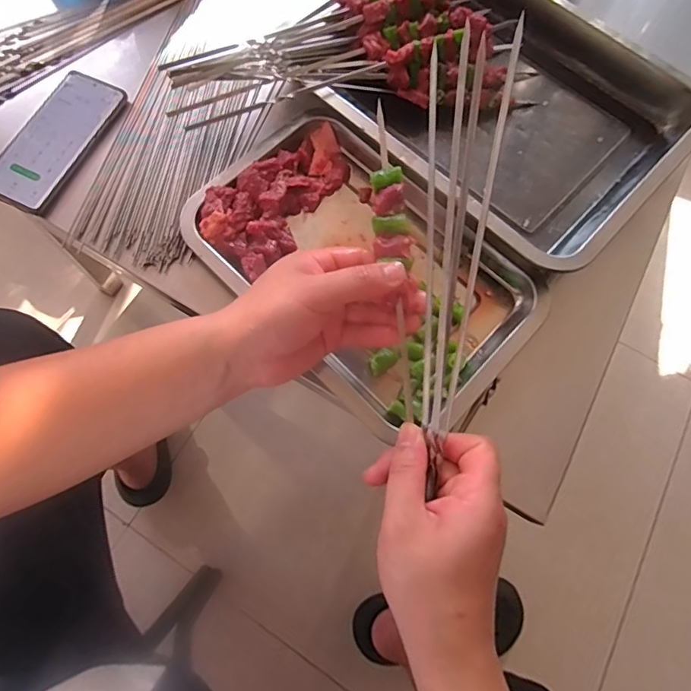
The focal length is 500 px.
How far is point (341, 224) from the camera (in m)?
0.450
